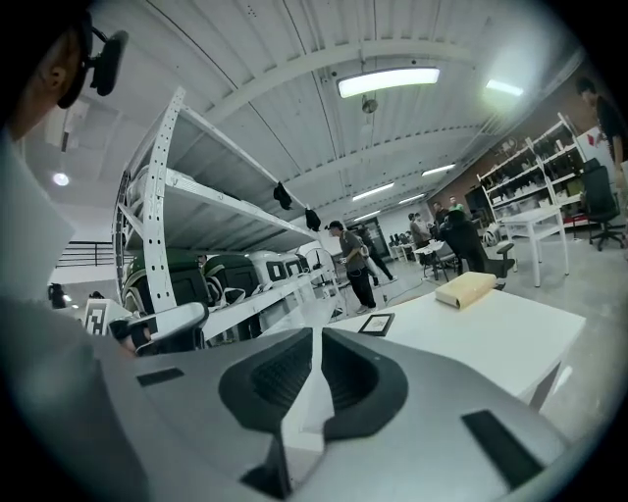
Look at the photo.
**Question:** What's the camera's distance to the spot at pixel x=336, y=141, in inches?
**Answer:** 80.4

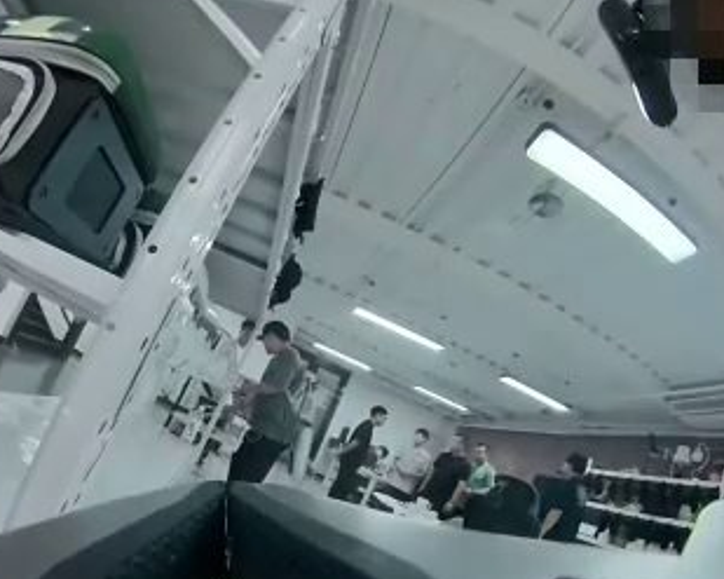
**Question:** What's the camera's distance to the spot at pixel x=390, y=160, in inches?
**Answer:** 101.5

